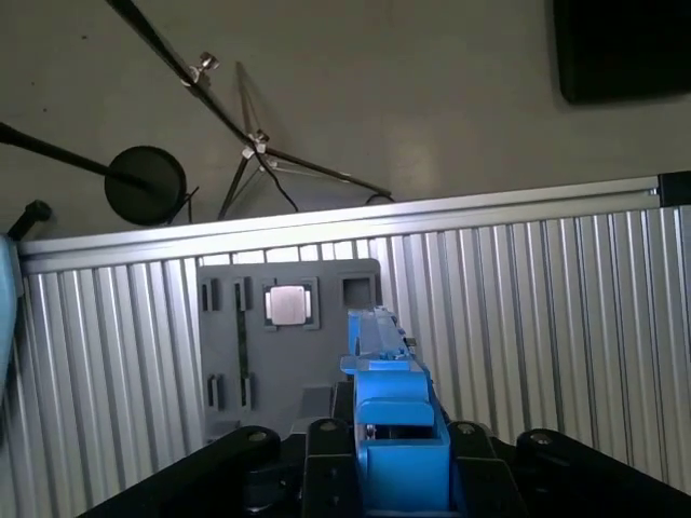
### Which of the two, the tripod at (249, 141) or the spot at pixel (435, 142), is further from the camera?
the spot at pixel (435, 142)

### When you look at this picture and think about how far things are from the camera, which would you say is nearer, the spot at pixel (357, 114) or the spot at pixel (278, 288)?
the spot at pixel (278, 288)

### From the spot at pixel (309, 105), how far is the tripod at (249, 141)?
44.6 cm

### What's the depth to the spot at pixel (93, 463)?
48.1 cm

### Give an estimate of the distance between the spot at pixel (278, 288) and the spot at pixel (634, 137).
134.8 cm

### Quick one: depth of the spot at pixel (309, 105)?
127.4 cm

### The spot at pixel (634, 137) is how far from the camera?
130.4 cm

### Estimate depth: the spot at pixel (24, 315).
48.1 cm

